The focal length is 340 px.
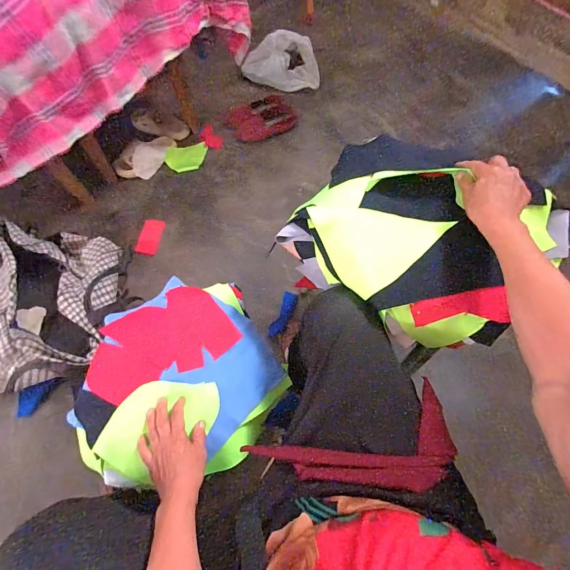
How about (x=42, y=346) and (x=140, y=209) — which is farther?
(x=140, y=209)

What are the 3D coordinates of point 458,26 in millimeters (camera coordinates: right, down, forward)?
(892, -1327, 1723)

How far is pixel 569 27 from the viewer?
145.0cm

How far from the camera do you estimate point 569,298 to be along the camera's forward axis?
0.373 meters

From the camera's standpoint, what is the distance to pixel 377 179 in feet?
1.752

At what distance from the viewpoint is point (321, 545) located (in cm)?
33.4

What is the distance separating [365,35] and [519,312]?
2.048 m

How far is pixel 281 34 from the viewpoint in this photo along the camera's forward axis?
1314mm

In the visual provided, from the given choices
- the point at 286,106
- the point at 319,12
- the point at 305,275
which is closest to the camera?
the point at 305,275

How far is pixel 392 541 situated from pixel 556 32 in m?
2.159

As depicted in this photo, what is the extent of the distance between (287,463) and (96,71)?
2.945 ft

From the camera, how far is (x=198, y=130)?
1.251 metres

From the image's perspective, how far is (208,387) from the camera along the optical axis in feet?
1.929

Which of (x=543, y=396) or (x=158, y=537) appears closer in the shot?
(x=543, y=396)

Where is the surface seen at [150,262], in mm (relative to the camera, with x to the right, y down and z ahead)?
(-404, -66, 1008)

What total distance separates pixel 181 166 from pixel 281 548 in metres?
1.142

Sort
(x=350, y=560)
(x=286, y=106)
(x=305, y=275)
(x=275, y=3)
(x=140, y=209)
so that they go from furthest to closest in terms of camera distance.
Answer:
(x=275, y=3), (x=286, y=106), (x=140, y=209), (x=305, y=275), (x=350, y=560)

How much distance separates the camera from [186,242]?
3.460ft

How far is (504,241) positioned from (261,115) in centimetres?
106.6

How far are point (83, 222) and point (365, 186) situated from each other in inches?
34.74

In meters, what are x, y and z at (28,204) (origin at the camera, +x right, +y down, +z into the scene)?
(-0.730, -0.228, 0.957)

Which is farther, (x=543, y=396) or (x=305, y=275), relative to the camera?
(x=305, y=275)

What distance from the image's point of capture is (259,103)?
1.273 m
